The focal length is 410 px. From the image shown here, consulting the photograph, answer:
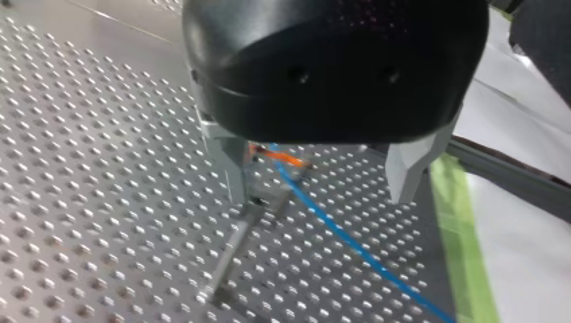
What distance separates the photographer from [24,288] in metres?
0.271

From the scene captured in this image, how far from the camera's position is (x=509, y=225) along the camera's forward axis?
1.648 ft

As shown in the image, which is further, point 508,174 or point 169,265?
point 508,174

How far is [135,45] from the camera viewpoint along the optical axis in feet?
1.505

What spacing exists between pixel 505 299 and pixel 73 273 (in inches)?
15.81

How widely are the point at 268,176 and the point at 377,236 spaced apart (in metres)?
0.125

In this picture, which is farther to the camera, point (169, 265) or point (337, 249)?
point (337, 249)

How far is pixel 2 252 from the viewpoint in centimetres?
27.9

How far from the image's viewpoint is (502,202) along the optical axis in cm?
52.3

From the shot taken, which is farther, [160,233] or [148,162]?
[148,162]

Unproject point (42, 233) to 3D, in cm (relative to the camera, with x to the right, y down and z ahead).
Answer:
(-17.9, 4.3, 29.6)

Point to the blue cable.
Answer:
(349, 238)

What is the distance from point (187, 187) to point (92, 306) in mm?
124

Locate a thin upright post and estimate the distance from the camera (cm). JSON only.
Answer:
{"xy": [232, 245], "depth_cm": 26.4}

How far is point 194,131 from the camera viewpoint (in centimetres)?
41.2

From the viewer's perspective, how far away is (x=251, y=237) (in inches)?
14.14

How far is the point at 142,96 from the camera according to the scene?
419 millimetres

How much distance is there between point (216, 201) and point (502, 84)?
0.664 meters

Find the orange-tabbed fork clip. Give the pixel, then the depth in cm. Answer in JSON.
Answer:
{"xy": [282, 158], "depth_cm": 43.2}

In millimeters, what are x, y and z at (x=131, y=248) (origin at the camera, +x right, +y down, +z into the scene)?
(-121, 57, 313)
